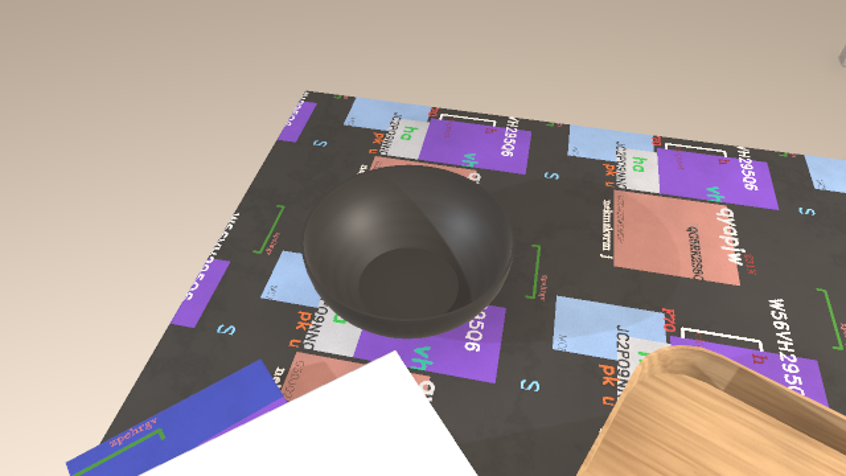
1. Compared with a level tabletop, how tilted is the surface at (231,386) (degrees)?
approximately 0 deg
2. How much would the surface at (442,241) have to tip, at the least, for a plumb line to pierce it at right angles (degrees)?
approximately 38 deg
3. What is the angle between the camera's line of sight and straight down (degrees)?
approximately 43 deg
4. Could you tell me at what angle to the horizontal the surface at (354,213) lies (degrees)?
approximately 60 deg
